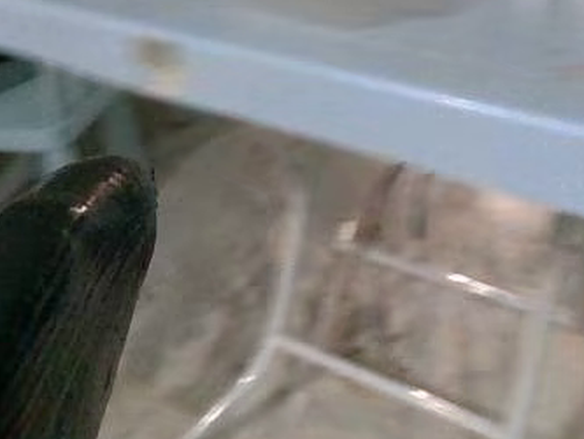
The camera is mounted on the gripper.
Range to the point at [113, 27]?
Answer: 39cm
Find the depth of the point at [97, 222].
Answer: 8cm
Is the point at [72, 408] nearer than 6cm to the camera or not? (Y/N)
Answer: N
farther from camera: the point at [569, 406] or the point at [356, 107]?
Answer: the point at [569, 406]
